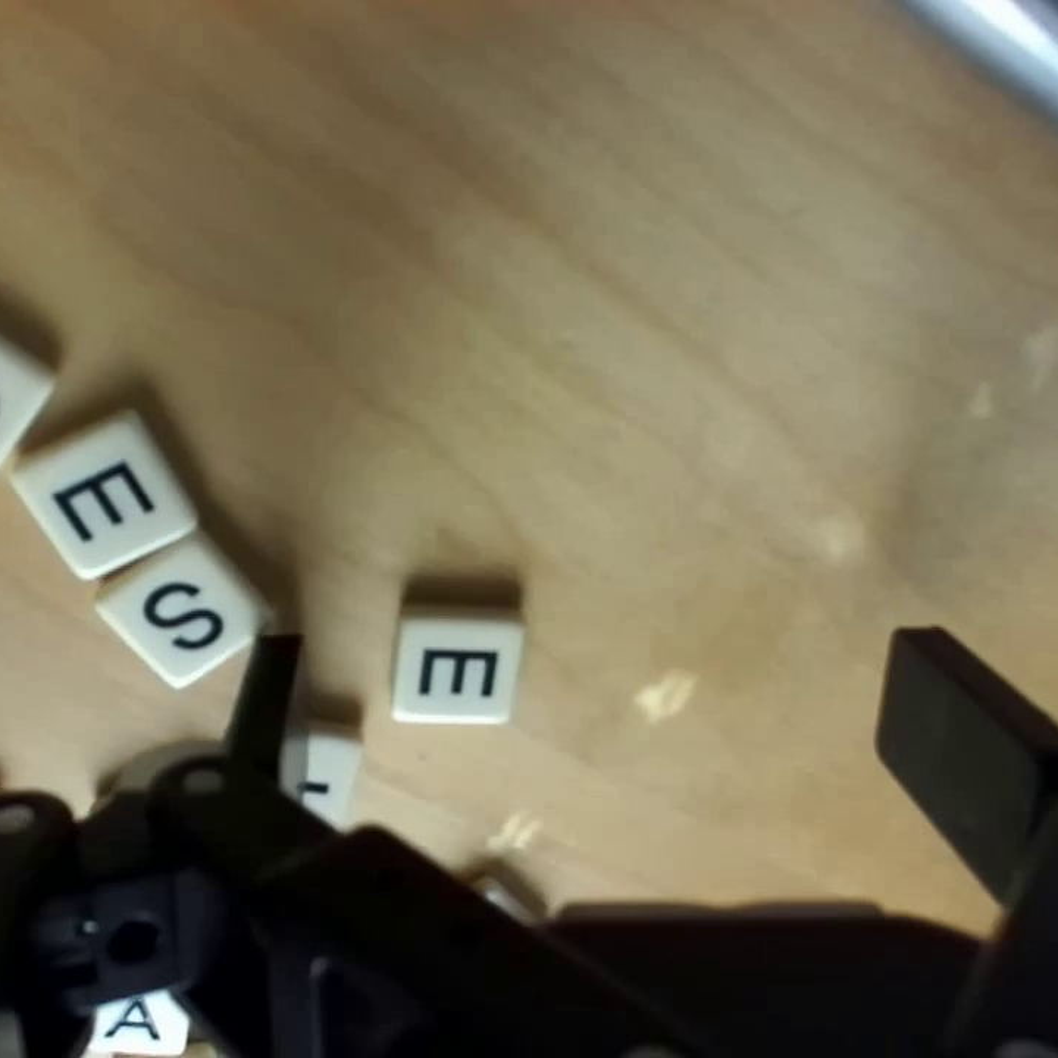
What distance separates the letter tile at (457,667) from the camera (centimeters)? Digits only. 16.0
Compute the depth of the bench at (698,322) in camera coordinates. Report lengths in centimeters. Digits only. 14.2
Measure the width of the letter tile at (457,667) from the image. Report lengths in centimeters. Digits only. 1.9
